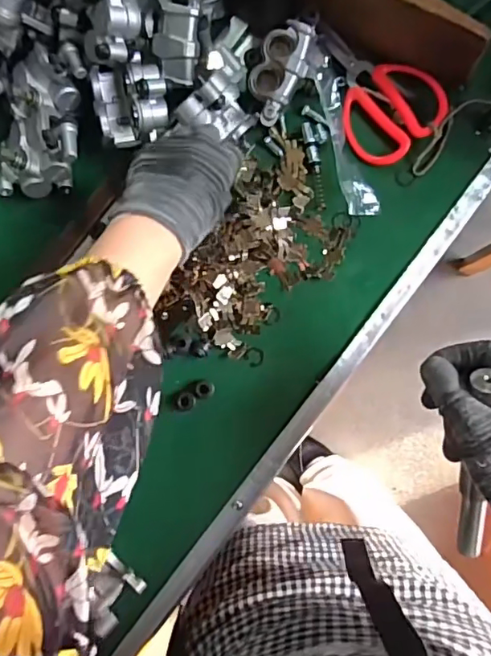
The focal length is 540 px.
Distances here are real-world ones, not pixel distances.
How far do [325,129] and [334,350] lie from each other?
0.703ft

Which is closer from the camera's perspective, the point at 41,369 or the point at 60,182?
the point at 41,369

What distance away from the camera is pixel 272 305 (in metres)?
0.522

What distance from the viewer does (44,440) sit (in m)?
0.253

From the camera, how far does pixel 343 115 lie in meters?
0.522

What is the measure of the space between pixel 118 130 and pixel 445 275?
0.933 metres

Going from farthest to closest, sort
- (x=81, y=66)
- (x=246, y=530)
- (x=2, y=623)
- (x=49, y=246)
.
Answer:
1. (x=246, y=530)
2. (x=49, y=246)
3. (x=81, y=66)
4. (x=2, y=623)

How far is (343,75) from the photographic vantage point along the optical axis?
0.524 metres

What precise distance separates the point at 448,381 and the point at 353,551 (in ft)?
0.892

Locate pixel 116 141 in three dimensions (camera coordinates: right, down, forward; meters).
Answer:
(-0.122, -0.178, 0.507)

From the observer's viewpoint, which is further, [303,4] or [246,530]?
[246,530]

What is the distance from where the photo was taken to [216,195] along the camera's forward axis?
425 mm

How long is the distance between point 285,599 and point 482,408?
303 mm

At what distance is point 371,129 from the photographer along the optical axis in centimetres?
52.8

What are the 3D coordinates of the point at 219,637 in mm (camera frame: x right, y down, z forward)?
(-23, 285, 518)

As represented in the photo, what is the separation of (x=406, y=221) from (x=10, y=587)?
0.441m

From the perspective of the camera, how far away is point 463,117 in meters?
0.512

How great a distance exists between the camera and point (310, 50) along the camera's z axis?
1.714 feet

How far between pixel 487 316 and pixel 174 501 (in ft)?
3.105

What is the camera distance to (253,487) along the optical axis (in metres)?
0.511

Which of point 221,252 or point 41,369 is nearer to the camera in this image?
point 41,369

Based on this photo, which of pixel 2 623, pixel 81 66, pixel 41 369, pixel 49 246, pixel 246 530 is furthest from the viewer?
pixel 246 530

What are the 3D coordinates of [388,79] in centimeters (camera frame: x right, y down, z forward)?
(13.9, -24.1, 51.2)
